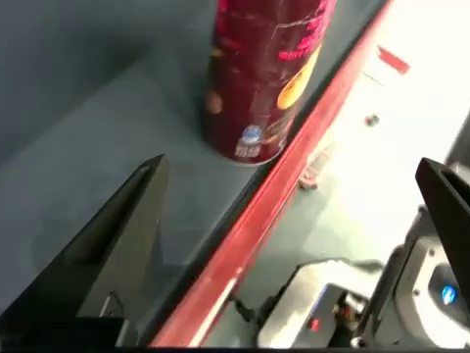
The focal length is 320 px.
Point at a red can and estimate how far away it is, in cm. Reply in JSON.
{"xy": [269, 30], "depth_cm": 14.6}
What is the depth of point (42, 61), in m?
0.245
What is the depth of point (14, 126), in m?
0.219
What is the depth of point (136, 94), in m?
0.249
